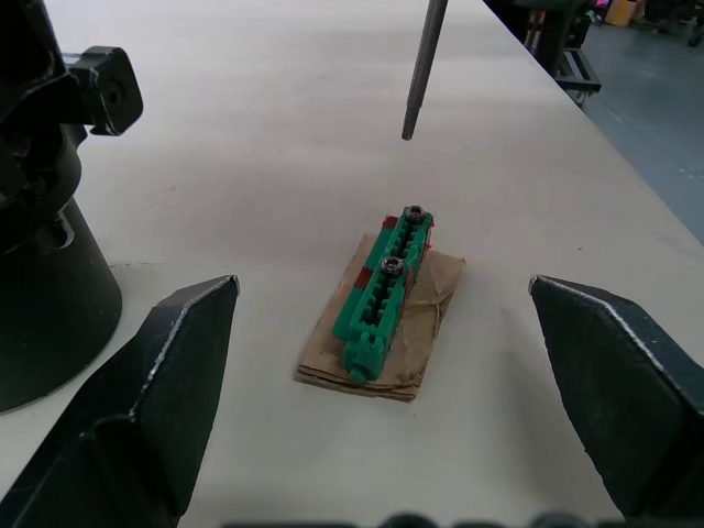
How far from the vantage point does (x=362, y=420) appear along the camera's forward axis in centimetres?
9.6

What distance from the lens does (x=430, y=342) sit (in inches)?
4.22

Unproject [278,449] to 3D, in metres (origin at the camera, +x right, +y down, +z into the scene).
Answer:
(-0.016, 0.040, 0.093)

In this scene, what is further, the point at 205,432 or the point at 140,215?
the point at 140,215

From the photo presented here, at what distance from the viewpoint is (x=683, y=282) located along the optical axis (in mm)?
131

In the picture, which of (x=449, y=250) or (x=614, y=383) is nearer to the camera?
(x=614, y=383)

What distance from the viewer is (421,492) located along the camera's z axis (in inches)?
3.40

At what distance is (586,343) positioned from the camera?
0.258ft

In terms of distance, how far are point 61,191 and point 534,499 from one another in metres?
0.108

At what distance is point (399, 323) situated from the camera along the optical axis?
0.110 meters

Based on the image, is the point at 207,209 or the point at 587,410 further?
the point at 207,209

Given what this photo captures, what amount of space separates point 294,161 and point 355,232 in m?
0.050

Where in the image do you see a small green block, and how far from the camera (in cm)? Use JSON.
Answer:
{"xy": [385, 300], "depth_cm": 10.0}

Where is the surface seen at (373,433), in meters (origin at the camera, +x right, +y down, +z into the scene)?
(0.005, 0.038, 0.094)

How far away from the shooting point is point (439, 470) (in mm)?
89

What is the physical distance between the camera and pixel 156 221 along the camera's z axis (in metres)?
0.145

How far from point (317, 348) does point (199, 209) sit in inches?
2.94
